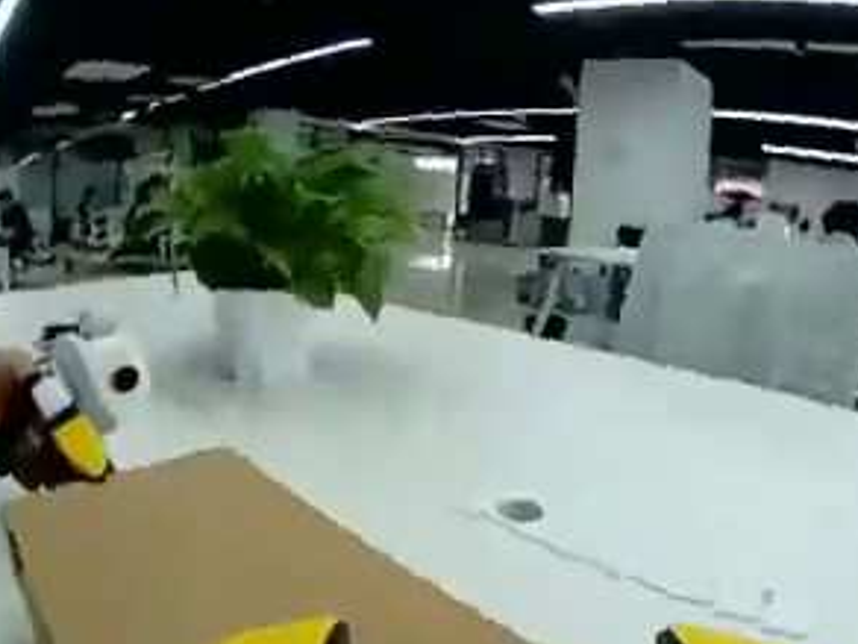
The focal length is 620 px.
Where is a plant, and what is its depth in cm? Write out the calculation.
Pixel: (271, 222)
Endpoints: (269, 291), (294, 157)
Size in the image = sqrt((294 - 269)^2 + (291 - 157)^2) = 136 px
Actual size ≈ 16.9 cm
Distance = focal length * actual size / size in the image = 620 * 16.9 / 136 = 77.0 cm
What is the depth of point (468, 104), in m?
4.787
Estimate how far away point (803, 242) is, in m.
0.937
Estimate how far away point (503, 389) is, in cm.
77.5
